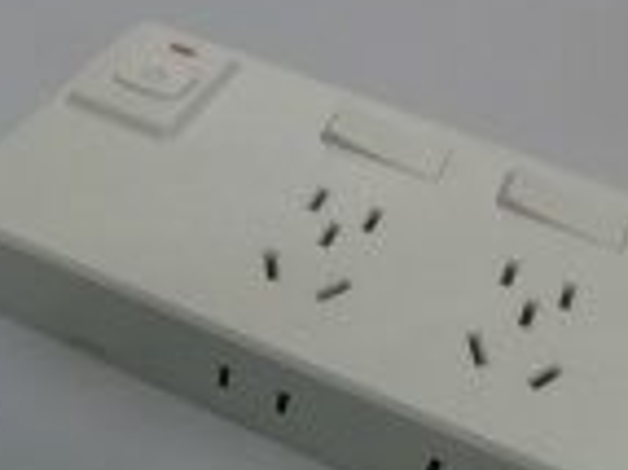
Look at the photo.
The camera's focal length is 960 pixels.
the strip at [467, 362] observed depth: 18.4 cm
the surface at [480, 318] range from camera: 19.3 cm
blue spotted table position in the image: No blue spotted table in this image
